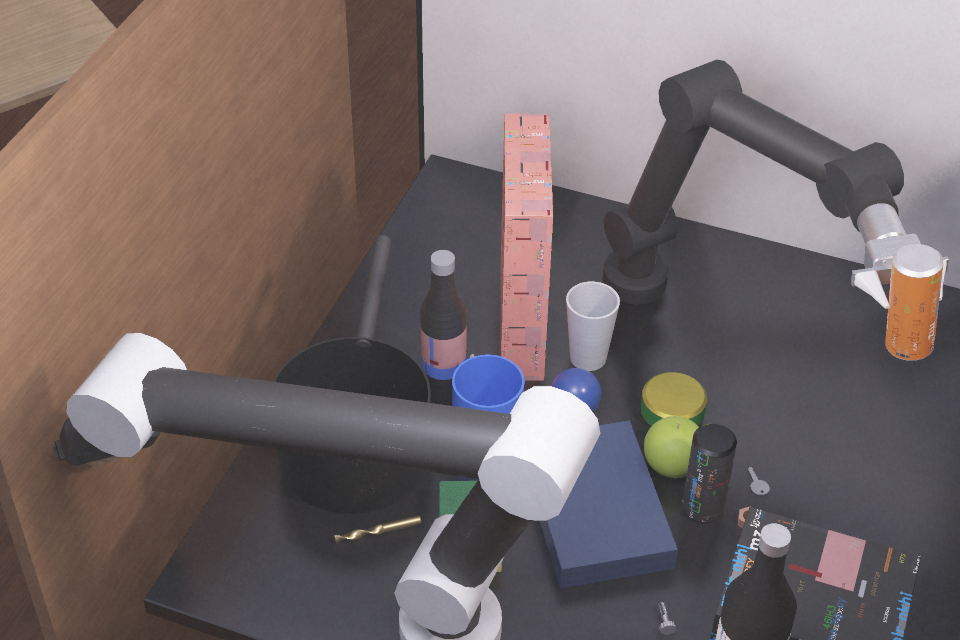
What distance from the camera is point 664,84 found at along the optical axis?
1.961 metres

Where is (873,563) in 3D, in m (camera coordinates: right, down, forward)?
(0.462, 0.286, 1.881)

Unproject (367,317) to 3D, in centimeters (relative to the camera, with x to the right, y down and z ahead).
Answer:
(-14.6, -0.3, 207.7)

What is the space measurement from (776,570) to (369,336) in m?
0.664

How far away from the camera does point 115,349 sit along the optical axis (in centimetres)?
171.0

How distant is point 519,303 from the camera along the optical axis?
206.1 cm

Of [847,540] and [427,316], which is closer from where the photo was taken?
[847,540]

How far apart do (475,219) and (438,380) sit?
369 mm

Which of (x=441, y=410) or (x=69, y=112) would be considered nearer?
(x=441, y=410)

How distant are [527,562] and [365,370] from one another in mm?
342

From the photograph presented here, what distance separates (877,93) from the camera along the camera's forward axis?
6.997 ft

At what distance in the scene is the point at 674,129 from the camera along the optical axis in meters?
1.980

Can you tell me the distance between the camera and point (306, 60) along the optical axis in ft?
7.577

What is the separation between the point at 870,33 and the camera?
6.811 feet

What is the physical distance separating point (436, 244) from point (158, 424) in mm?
765

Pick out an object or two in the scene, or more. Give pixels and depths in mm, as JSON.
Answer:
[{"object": "can", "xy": [673, 398], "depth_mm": 2098}, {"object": "box", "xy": [526, 242], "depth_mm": 1986}]

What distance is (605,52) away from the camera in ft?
7.384

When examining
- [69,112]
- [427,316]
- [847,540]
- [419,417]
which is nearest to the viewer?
[419,417]
